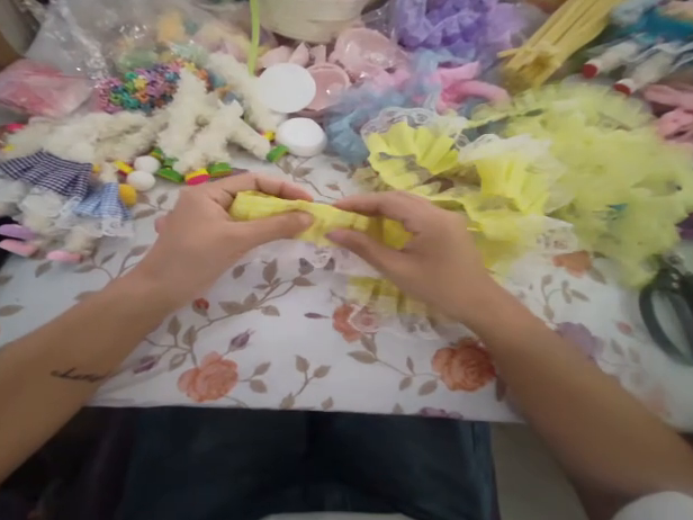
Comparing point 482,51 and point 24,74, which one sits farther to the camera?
point 482,51

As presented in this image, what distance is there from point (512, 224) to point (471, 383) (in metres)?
0.16

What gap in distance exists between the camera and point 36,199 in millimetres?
231

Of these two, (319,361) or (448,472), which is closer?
(319,361)

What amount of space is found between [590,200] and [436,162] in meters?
0.14

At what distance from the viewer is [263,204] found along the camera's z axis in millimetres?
214

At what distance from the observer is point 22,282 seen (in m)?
0.24

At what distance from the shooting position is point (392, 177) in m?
0.30

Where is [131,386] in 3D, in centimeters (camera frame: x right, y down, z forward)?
(-14.8, 11.5, 23.6)

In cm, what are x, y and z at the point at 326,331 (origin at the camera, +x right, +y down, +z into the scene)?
(-1.6, 7.2, 27.3)

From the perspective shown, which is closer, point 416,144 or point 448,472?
point 416,144

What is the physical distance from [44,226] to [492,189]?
342mm

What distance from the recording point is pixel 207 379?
0.25 meters

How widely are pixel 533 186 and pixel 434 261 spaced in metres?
0.15

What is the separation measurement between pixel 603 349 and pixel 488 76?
35.0 cm

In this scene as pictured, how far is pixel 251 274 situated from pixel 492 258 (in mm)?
214

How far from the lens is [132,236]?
0.26m

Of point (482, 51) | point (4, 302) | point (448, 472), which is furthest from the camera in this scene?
point (448, 472)

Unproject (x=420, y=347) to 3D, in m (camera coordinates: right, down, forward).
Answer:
(0.055, 0.088, 0.284)

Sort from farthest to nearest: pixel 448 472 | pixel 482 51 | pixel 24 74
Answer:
1. pixel 448 472
2. pixel 482 51
3. pixel 24 74

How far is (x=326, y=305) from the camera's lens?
0.28 m

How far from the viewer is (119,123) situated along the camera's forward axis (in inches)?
11.20

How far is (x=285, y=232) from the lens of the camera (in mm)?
216
